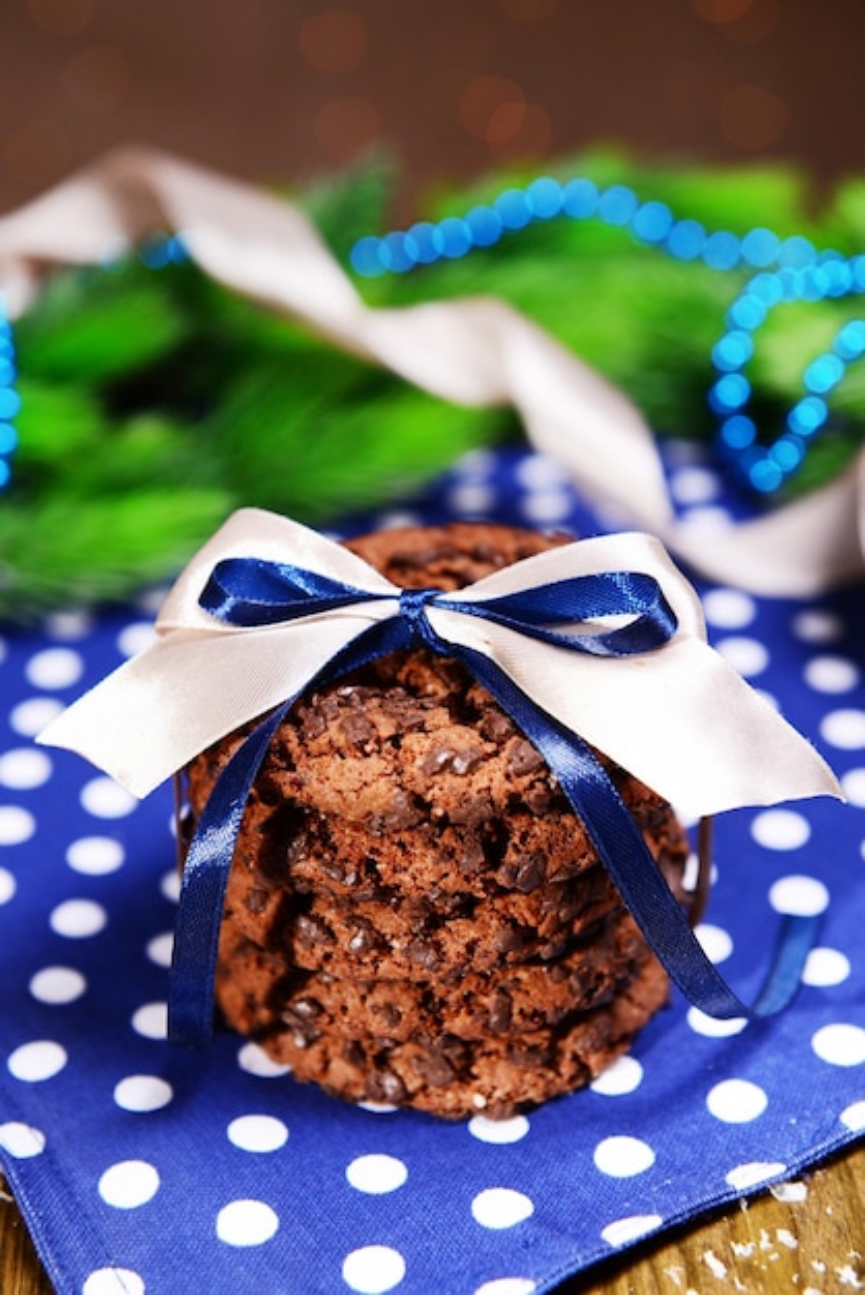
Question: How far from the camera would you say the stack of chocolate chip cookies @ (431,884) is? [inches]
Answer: 15.8 inches.

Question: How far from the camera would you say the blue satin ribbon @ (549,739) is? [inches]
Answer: 15.7 inches.

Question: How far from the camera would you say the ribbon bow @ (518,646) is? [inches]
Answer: 16.0 inches.

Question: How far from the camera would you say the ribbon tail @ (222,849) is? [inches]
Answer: 15.8 inches.

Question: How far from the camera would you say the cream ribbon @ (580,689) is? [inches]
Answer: 15.8 inches.

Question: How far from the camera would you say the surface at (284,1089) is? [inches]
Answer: 16.7 inches.

